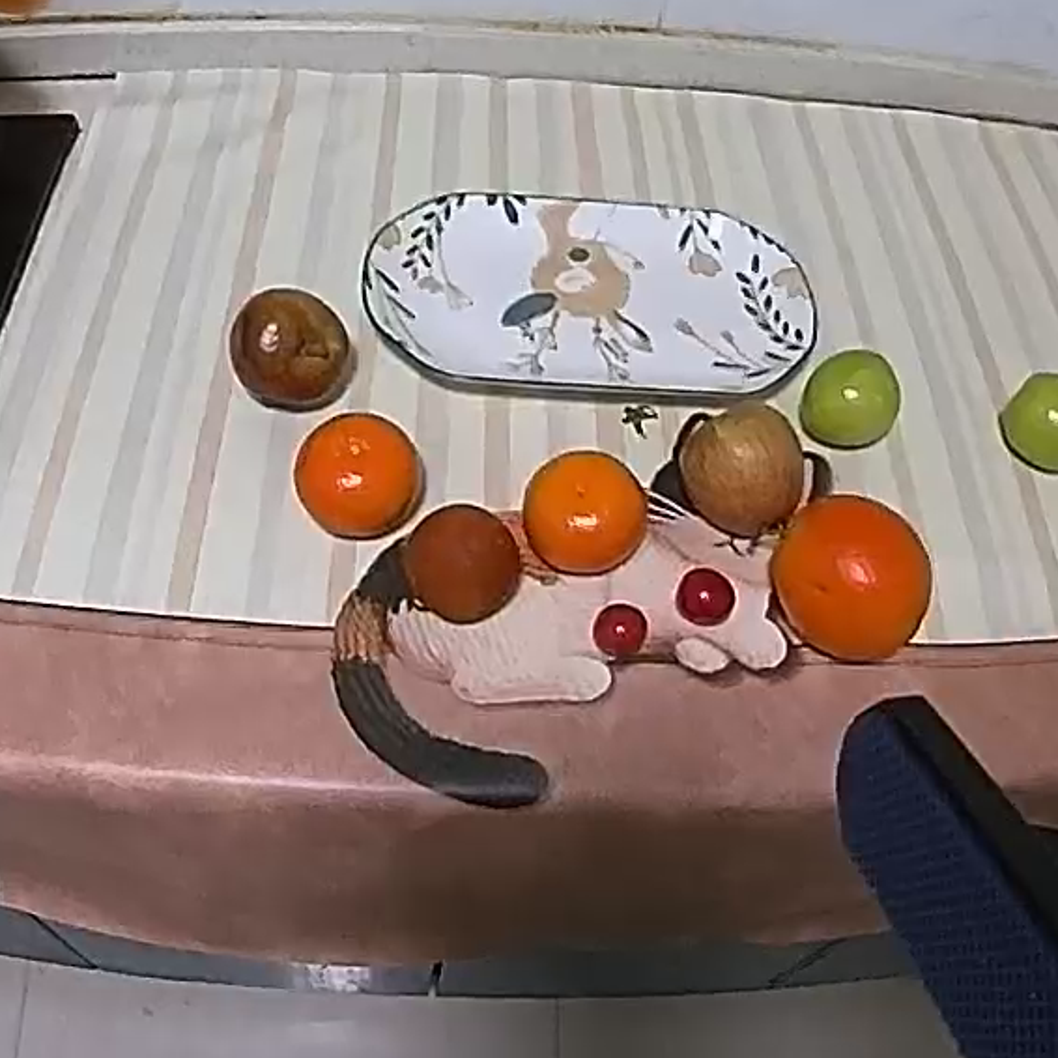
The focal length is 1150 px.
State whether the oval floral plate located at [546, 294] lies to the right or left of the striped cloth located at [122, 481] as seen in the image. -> right
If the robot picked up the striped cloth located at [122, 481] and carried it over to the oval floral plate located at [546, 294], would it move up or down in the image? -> up
